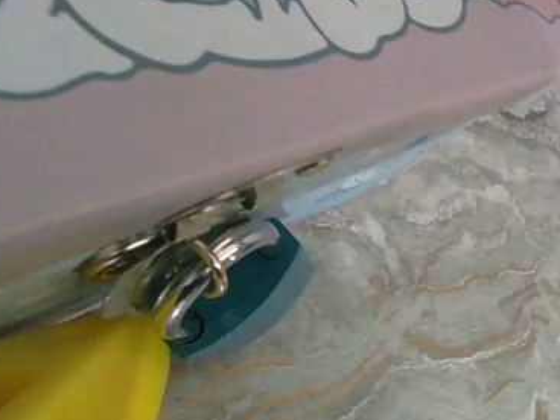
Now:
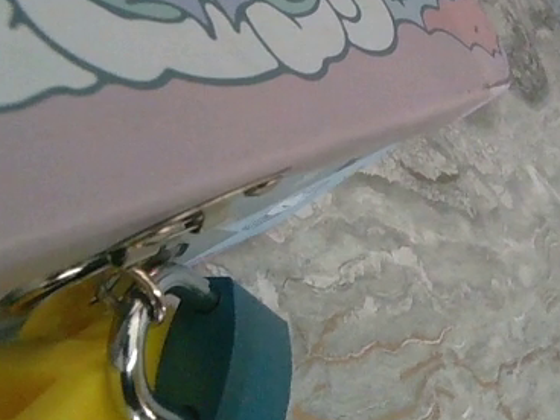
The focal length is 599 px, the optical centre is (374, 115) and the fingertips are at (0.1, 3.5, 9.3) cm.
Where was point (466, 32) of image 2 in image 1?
[547, 4]
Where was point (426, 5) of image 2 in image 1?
out of view
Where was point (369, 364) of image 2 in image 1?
[469, 293]
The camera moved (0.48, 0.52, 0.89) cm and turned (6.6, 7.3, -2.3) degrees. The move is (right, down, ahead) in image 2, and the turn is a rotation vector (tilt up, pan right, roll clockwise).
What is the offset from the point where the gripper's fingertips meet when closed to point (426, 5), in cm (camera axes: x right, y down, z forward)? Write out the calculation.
Match in image 1: out of view, so can't triangulate
Depth ≈ 10.9 cm
Right of the camera = (x - centre x) · depth / focal length = (426 - 374) · 10.9 / 599 = 0.9 cm
Down from the camera = (y - centre y) · depth / focal length = (5 - 115) · 10.9 / 599 = -2.0 cm
From the fingertips = (right, down, depth) - fingertips = (0.9, -2.0, 10.9) - (0.1, 3.5, 9.3) = (0.8, -5.5, 1.6) cm
Would the fingertips close on that exact spot? no
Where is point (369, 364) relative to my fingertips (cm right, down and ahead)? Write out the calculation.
Match in image 1: (469, 293)
Lens distortion: small, but the shift is too small to rely on once the turn is undone
Depth ≈ 15.7 cm
Right of the camera = (x - centre x) · depth / focal length = (369 - 374) · 15.7 / 599 = -0.1 cm
Down from the camera = (y - centre y) · depth / focal length = (364 - 115) · 15.7 / 599 = 6.5 cm
From the fingertips = (right, down, depth) - fingertips = (-0.1, 6.5, 15.7) - (0.1, 3.5, 9.3) = (-0.2, 3.0, 6.4) cm
Would the fingertips close on that exact spot? no
